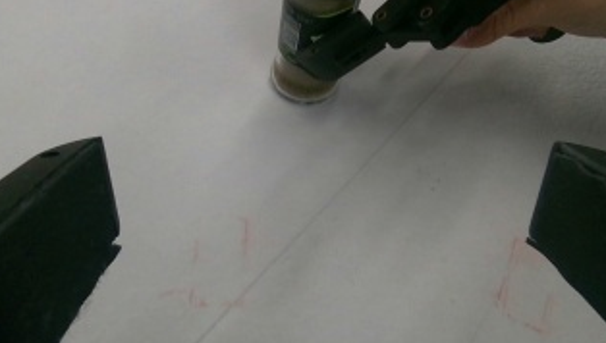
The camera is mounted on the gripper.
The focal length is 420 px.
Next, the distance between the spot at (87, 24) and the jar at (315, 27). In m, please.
About 0.151 metres
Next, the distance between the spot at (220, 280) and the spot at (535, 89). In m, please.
About 0.238 metres
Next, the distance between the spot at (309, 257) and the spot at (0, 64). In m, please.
About 0.202 metres
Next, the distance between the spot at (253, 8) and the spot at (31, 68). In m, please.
About 0.139 metres
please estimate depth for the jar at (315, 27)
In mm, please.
About 201 millimetres
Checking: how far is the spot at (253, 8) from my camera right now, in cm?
About 28.6 centimetres
